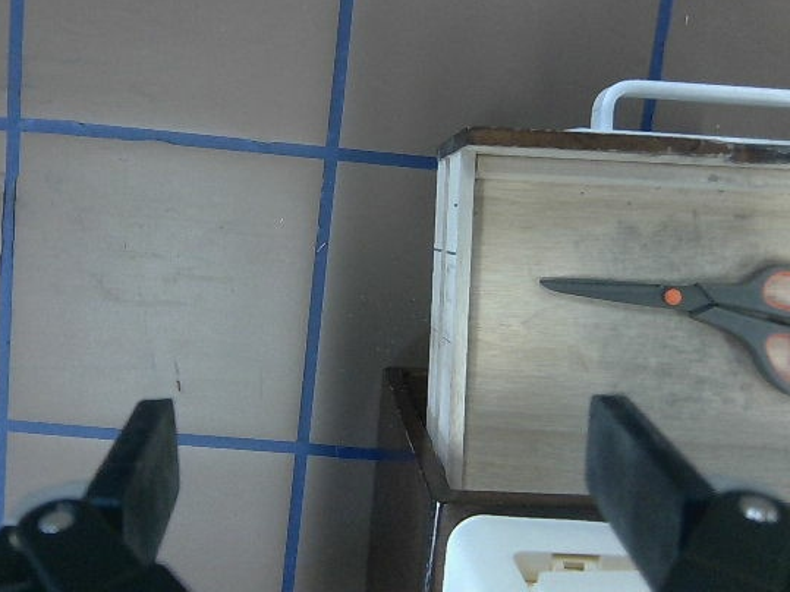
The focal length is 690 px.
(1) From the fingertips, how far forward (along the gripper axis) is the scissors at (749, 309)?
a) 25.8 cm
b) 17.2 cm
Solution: a
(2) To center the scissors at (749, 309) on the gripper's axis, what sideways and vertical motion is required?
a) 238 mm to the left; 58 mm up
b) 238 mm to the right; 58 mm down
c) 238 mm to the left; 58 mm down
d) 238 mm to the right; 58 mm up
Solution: b
